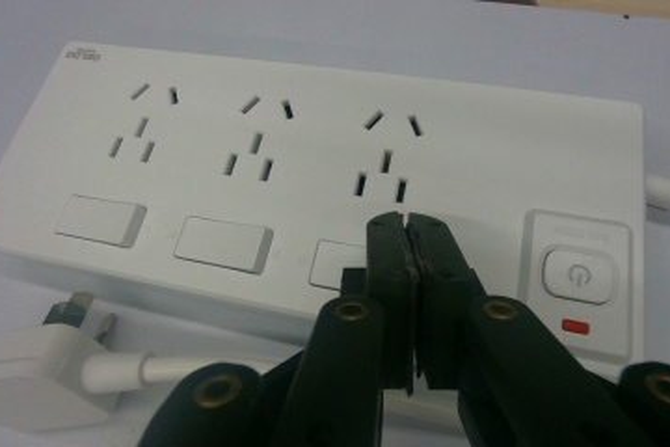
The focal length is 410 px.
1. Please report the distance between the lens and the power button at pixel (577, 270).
109 mm.
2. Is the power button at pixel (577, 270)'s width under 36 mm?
yes
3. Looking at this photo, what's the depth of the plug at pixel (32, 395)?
111 mm or so.
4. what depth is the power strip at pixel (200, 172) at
Looks like 133 mm.
